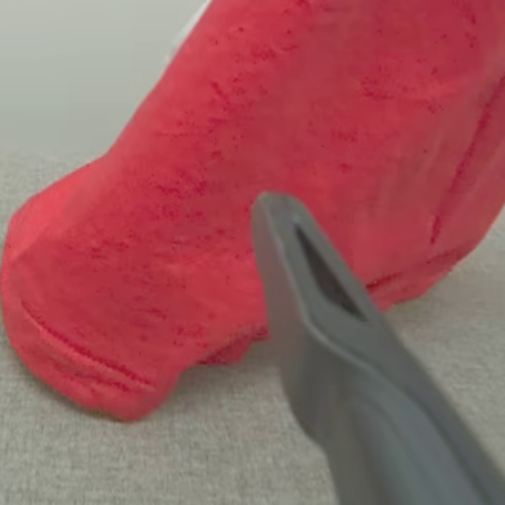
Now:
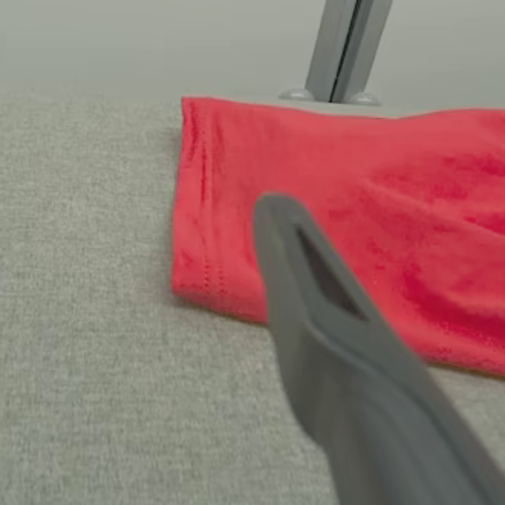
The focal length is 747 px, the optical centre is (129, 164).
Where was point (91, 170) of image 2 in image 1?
hidden
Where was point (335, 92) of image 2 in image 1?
hidden
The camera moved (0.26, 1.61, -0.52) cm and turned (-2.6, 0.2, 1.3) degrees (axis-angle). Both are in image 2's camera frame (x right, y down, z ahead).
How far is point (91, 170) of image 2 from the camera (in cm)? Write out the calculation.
Same point in image 1: hidden, so can't triangulate
Depth by eye: about 34.8 cm
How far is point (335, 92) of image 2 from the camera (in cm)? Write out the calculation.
Same point in image 1: hidden, so can't triangulate
Depth by eye: about 78.8 cm
